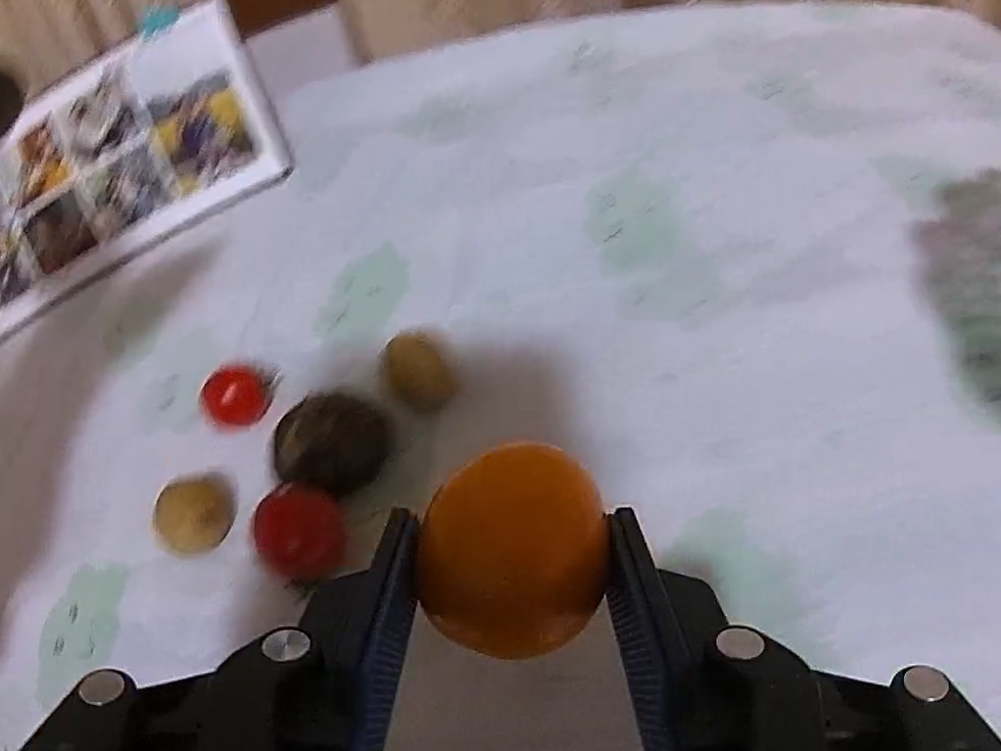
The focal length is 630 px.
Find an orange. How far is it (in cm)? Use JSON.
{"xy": [516, 542], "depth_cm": 10.1}
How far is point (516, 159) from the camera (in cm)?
32.4
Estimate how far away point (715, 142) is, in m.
0.294
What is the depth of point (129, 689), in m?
0.063
